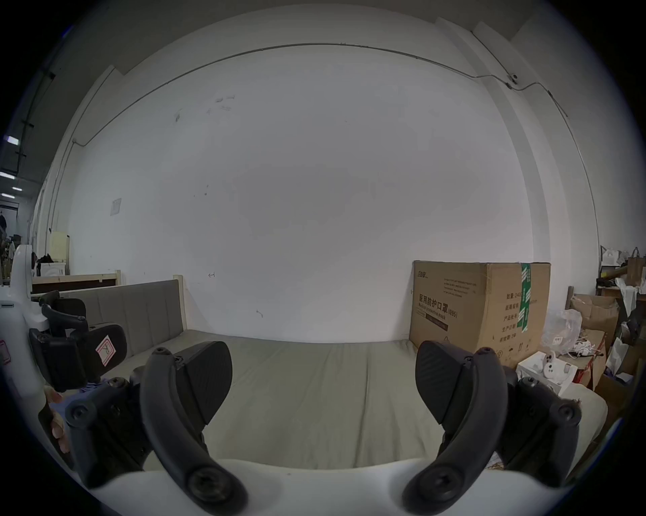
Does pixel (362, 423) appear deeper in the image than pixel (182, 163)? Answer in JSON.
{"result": false}
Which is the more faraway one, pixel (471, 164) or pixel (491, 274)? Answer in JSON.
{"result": "pixel (471, 164)"}
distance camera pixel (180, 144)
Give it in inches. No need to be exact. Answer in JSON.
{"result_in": 44}
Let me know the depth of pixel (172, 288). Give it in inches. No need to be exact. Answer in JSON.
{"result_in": 39}
